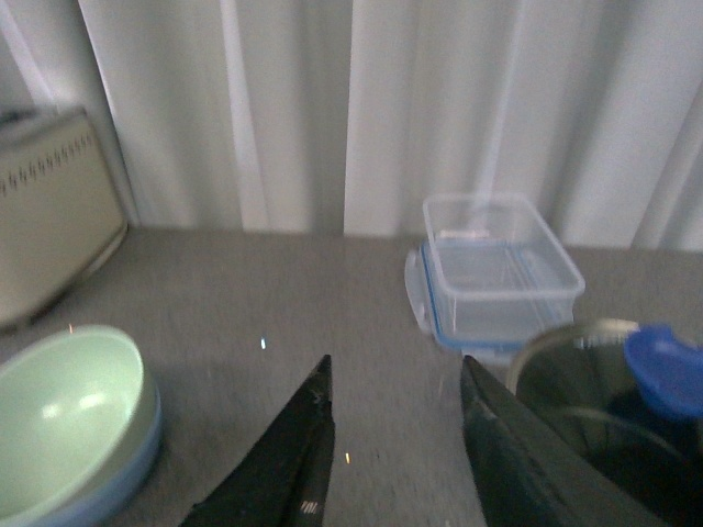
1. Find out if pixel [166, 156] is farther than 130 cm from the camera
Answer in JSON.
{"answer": false}
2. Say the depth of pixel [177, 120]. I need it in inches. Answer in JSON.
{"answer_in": 21.8}
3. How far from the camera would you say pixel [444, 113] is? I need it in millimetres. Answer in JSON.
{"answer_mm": 526}
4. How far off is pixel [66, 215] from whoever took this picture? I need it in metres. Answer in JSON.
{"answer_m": 0.492}
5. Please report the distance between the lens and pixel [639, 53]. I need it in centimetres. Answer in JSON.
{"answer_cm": 45.6}
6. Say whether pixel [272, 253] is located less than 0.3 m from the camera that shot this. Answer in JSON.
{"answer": false}
